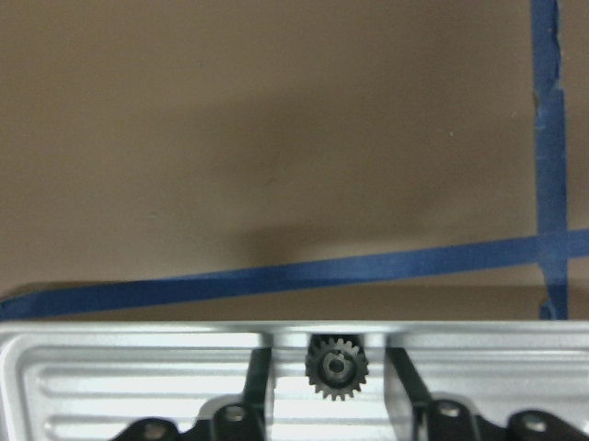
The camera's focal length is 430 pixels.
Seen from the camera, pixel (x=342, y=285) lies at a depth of 15.3 centimetres.
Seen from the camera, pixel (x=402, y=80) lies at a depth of 14.0 centimetres.
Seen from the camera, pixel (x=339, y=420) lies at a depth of 16.1 centimetres.
